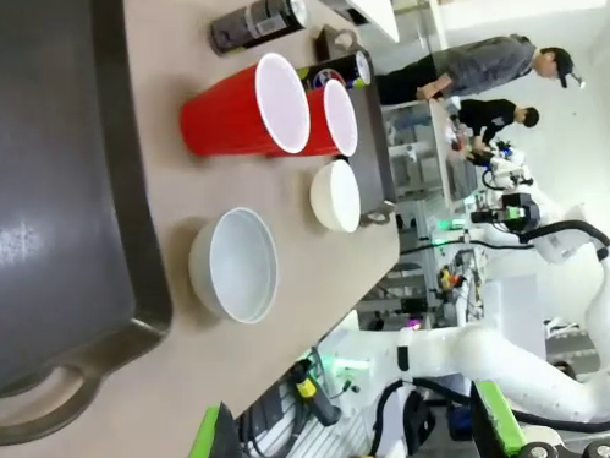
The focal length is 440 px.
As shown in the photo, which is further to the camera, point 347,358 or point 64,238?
point 347,358

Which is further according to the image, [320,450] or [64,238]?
[320,450]

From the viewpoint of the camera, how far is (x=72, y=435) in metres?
0.291

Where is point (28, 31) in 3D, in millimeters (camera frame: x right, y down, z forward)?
(-218, -154, 276)

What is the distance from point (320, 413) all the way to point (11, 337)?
76.9 centimetres

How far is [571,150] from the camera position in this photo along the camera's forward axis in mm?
3723

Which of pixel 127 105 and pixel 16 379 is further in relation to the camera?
pixel 127 105

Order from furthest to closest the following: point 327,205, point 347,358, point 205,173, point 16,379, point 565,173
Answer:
point 565,173 → point 347,358 → point 327,205 → point 205,173 → point 16,379

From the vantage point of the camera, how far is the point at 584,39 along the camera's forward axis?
3.406 m

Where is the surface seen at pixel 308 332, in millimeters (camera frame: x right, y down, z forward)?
(5, 156, 660)

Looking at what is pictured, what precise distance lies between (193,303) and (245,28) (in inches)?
11.87

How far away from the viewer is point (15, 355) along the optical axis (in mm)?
253

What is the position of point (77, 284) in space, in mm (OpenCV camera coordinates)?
(-178, 43, 315)

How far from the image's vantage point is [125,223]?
35.8 cm

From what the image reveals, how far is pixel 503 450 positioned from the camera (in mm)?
89

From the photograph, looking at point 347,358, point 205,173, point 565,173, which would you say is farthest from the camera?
point 565,173

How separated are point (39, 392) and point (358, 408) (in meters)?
0.959

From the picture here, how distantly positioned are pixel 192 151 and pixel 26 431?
0.314 meters

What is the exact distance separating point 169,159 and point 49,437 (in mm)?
278

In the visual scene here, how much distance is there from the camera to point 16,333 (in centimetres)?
25.8

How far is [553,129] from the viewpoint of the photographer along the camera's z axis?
3.755 m

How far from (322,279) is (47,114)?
0.515 metres

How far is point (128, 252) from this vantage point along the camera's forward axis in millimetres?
362
